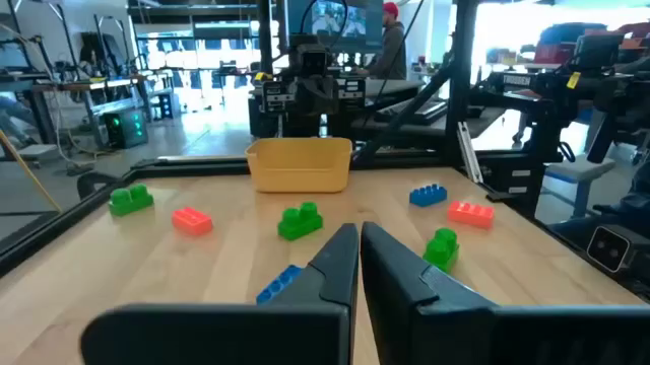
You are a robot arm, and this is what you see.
- distance gripper fingertips→the green block at (301, 222) (centimeters)? Leave out the unit.
= 38
- does the tool need to go right to center on the orange block at (468, 213)
True or false?
= True.
- If we only count the gripper's forward direction, how far is the orange block at (468, 213) from the fingertips (centimeters)? Leave out the unit.
= 37
